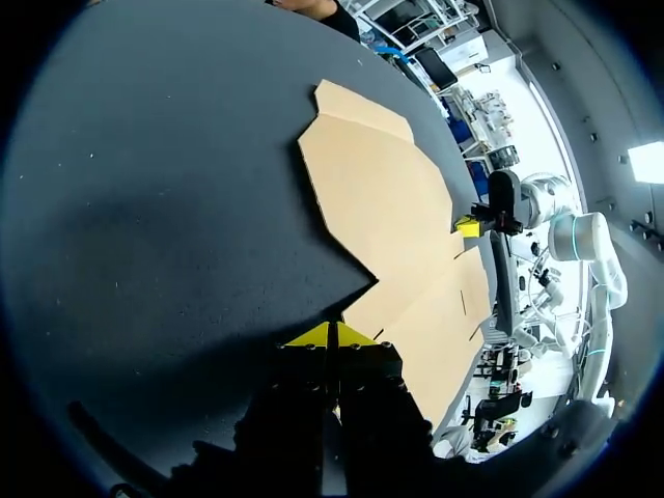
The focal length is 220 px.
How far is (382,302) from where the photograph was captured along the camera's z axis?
0.495 ft

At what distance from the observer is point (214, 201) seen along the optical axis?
9.2 cm

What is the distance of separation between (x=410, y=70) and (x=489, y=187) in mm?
1281

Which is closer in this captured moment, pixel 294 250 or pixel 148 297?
pixel 148 297

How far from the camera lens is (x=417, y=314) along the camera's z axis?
0.183 metres

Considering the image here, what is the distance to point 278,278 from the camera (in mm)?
107

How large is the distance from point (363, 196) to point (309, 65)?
15.4 cm

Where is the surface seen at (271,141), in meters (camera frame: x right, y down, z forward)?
(-0.039, -0.063, 0.122)

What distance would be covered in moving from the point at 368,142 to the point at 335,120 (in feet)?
0.136

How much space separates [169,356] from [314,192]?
116 mm

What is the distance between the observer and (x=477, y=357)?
0.325m

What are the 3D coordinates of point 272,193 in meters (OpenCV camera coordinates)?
(-0.034, -0.028, 0.115)

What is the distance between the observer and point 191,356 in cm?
6.9

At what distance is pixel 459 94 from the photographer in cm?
298.6

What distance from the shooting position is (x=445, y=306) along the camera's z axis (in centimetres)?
23.0

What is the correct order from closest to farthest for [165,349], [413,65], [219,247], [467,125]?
[165,349] → [219,247] → [413,65] → [467,125]

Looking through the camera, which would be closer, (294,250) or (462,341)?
(294,250)
